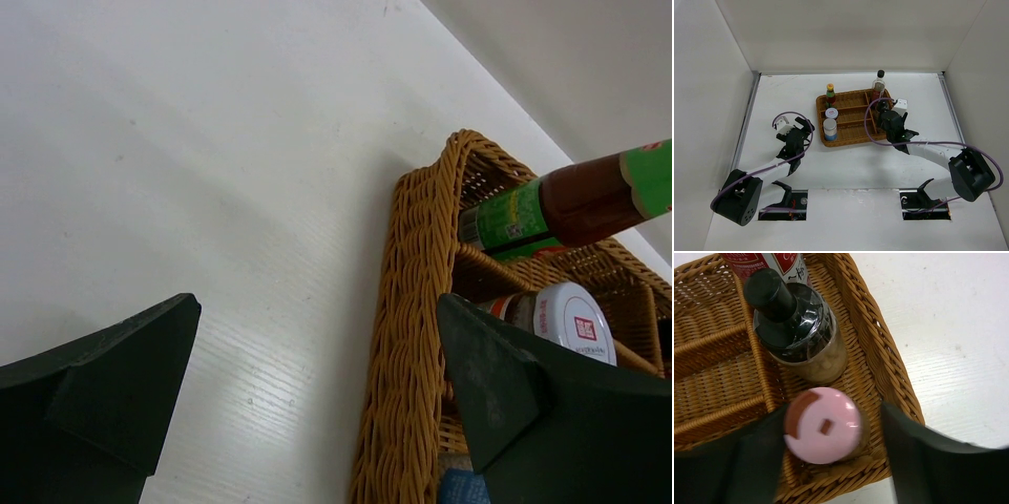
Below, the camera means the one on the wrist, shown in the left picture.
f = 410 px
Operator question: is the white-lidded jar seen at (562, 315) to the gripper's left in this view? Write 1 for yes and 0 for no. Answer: 0
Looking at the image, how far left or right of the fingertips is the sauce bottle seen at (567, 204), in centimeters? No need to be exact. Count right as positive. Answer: +15
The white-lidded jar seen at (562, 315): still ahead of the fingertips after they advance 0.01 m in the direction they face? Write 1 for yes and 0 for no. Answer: 1
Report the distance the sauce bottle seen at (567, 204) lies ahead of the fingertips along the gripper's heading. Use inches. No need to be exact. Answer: 4
